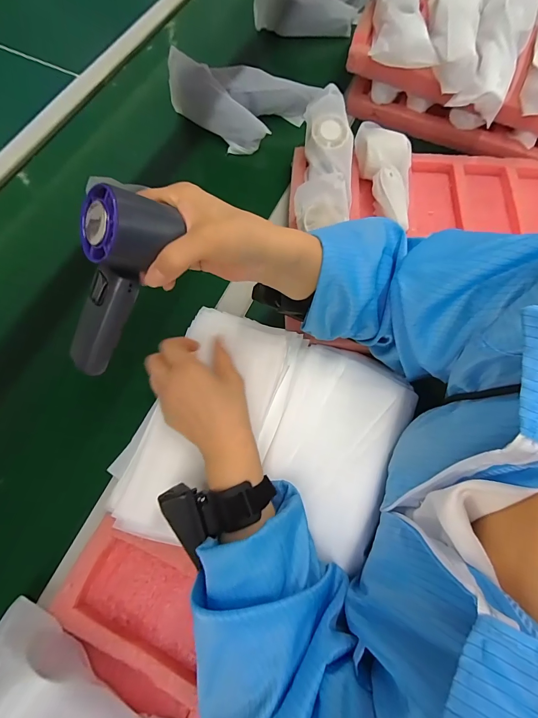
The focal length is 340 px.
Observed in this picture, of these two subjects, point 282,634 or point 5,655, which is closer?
point 282,634

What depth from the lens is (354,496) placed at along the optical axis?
353 mm

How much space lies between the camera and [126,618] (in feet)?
1.07

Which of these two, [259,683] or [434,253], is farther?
[434,253]

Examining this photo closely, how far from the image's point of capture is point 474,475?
0.684 ft

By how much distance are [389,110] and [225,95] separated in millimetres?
271

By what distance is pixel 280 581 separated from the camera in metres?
0.27

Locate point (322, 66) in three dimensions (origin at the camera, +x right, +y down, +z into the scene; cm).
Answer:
(11.3, -62.1, 72.0)

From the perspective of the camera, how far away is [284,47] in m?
0.68

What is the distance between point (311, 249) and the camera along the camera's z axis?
0.31 metres

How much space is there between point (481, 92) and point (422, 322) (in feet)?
1.34

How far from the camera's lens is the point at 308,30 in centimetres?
65.6

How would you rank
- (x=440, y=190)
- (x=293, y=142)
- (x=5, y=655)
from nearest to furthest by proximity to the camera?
(x=5, y=655) → (x=440, y=190) → (x=293, y=142)

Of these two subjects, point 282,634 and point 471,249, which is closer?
point 282,634

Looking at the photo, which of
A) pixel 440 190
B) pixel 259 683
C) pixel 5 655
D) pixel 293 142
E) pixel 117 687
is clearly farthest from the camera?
pixel 293 142

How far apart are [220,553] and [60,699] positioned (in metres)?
0.17

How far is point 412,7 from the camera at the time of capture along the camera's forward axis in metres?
0.49

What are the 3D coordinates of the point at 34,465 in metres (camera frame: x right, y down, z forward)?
(-0.375, 0.170, 0.540)

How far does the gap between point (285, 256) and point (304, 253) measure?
22 millimetres

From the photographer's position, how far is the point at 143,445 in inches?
14.75

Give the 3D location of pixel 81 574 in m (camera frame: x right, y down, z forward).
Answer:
(-0.180, 0.207, 0.326)

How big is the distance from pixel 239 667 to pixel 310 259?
0.33 m

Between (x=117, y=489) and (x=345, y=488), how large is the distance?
0.784 feet
